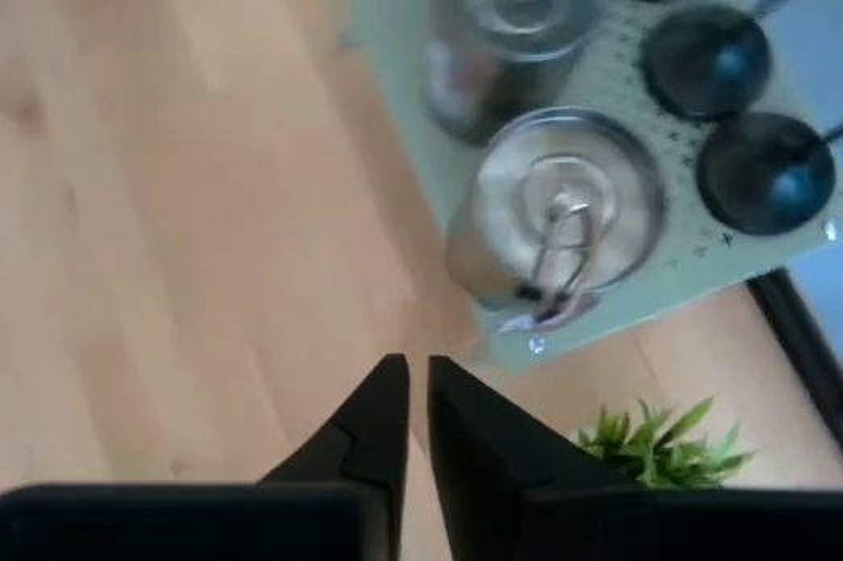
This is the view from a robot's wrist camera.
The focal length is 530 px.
camera range to the bases at <740, 115>: 28.1 cm
lateral gap to the bases at <740, 115>: Right: 18.8 cm
